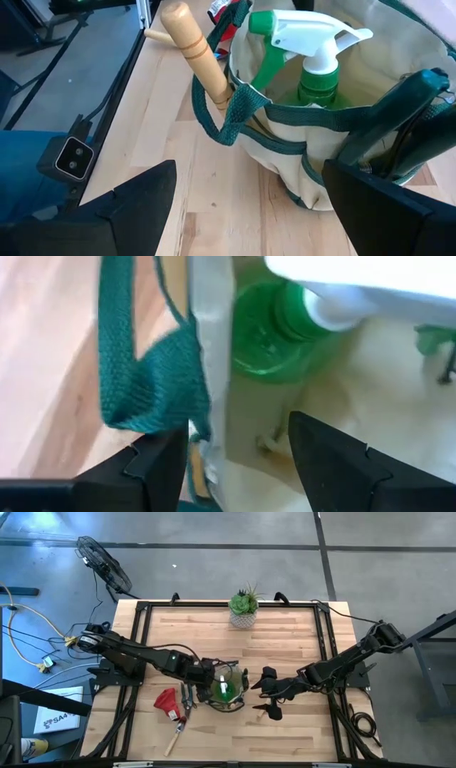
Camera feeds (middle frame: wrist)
How big is the sideways gap from the hand to the green loop handle at [141, 395], and which way? Measure in cm. A rough figure will do. I'd say 3 cm to the left.
